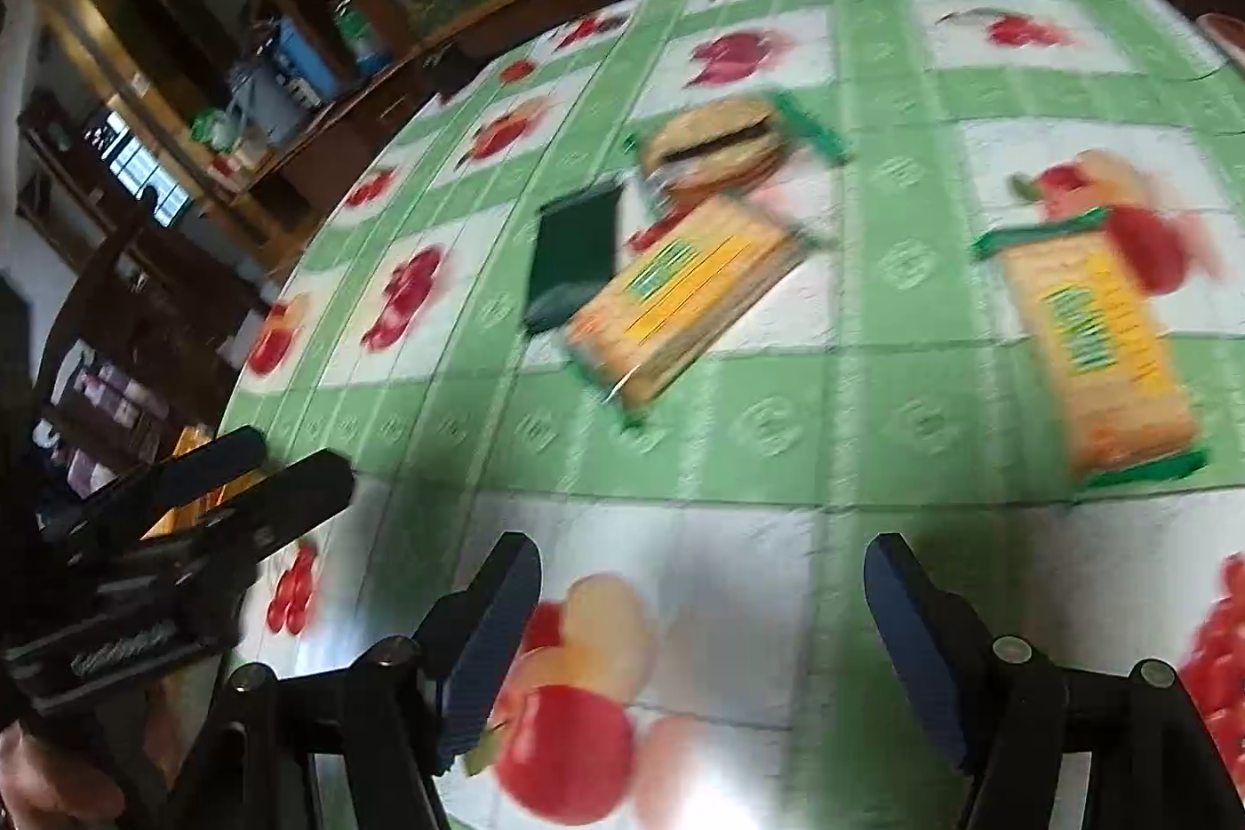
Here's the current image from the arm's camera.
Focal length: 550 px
**Give an estimate of the overall length of the yellow cracker pack at (682,301). Tell me briefly.**
close to 9.3 cm

**I want to know how far the dark green packet is from the camera. Tell me briefly.**
Estimated at 26.2 cm.

**What is the Euclidean distance between the round biscuit pack at (717,146) and the yellow cracker pack at (682,301)? Tell me briefly.**
Close to 9.9 cm.

